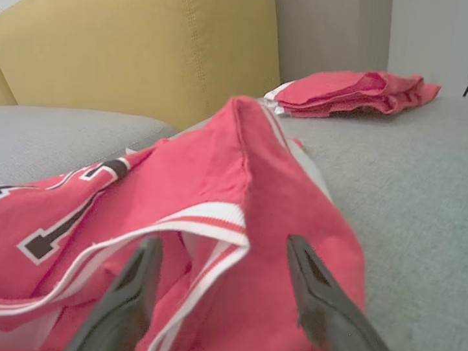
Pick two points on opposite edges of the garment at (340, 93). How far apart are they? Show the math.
Actual span ≈ 22.8 cm
Opposite edges: (264, 97), (439, 88)
Span in pixels = √((439 - 264)² + (97 - 88)²) = 175 px
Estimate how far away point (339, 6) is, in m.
0.67
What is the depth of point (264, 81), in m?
0.75
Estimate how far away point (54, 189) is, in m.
0.14
